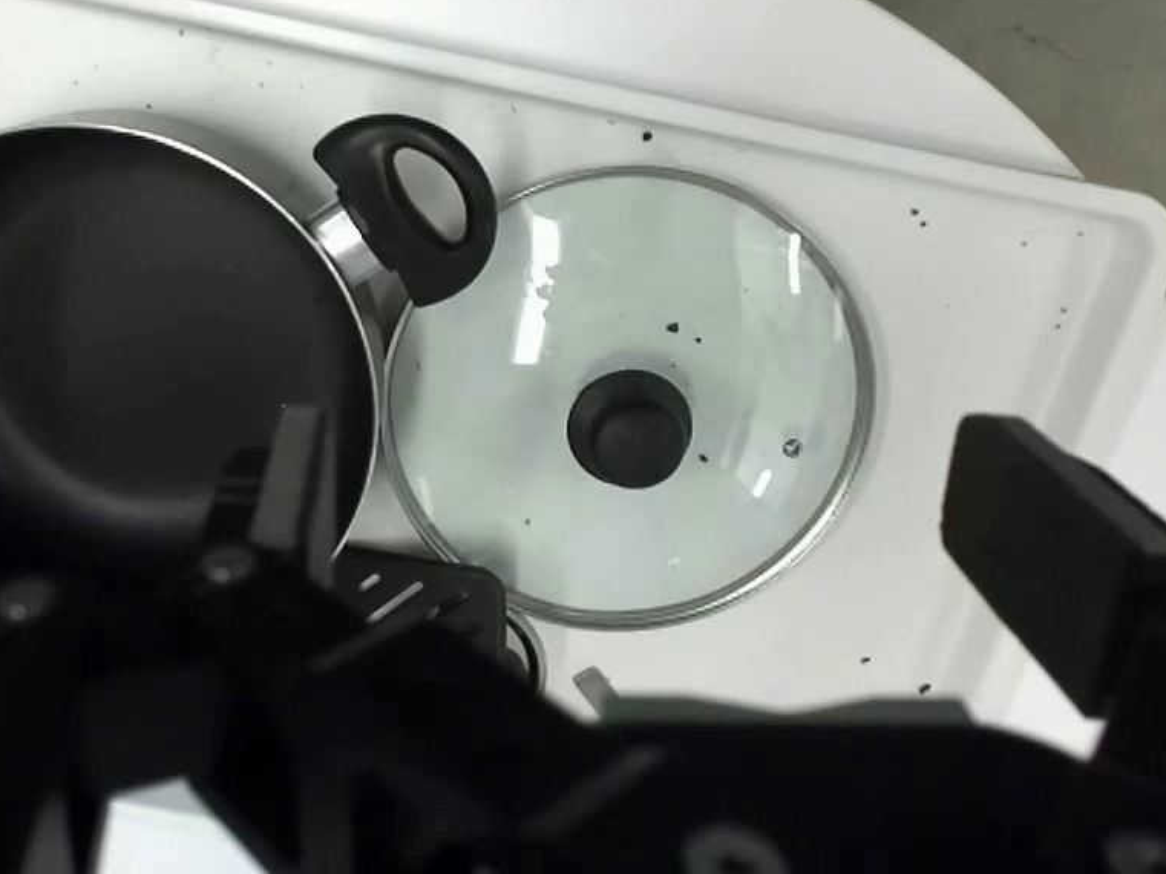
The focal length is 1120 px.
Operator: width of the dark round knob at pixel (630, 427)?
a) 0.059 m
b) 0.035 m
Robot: a) 0.059 m
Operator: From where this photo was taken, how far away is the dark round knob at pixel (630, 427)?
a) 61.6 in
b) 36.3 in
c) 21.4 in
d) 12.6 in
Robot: c) 21.4 in
